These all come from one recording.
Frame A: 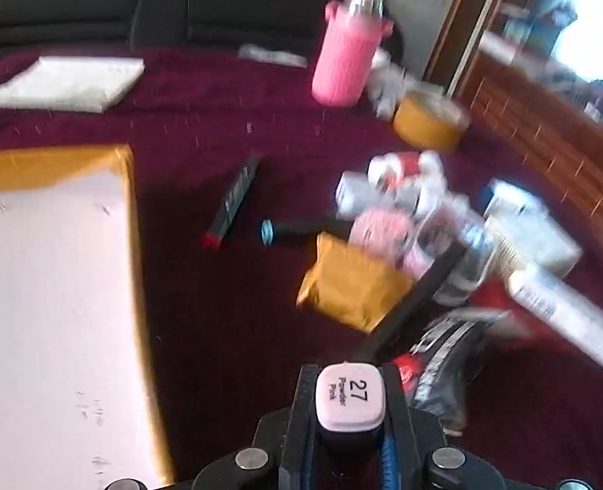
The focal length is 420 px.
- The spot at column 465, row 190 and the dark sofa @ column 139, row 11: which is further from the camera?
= dark sofa @ column 139, row 11
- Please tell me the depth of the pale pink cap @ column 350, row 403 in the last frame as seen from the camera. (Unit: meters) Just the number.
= 0.090
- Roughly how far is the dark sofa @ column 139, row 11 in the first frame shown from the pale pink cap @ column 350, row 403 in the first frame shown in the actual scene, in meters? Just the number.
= 1.455
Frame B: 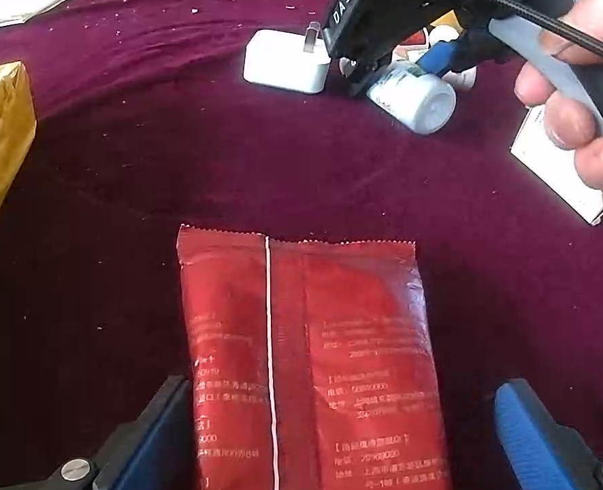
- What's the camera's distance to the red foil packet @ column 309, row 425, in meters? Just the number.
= 0.092
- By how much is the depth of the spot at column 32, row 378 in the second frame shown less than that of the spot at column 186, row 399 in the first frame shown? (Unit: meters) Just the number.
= 0.102
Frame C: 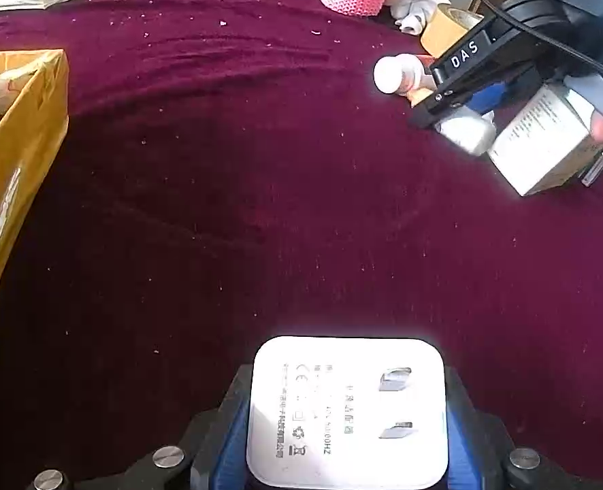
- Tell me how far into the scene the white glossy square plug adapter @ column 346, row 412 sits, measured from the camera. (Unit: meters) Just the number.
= 0.090
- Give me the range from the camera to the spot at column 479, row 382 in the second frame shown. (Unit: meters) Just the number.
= 0.128
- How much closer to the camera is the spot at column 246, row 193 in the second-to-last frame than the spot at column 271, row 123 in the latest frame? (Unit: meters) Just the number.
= 0.049
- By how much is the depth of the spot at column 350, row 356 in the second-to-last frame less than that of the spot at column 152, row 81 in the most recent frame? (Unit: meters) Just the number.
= 0.127
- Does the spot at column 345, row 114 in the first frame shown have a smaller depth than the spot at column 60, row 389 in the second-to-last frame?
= no
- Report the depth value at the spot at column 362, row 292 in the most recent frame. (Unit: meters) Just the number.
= 0.158
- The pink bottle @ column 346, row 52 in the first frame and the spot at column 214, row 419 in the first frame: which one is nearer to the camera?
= spot at column 214, row 419 in the first frame
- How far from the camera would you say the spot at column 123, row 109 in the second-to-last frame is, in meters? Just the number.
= 0.209
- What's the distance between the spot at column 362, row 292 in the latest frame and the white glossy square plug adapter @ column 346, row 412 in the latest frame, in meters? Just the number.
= 0.072
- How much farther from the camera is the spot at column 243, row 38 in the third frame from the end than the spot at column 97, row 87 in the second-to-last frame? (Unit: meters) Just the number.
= 1.109
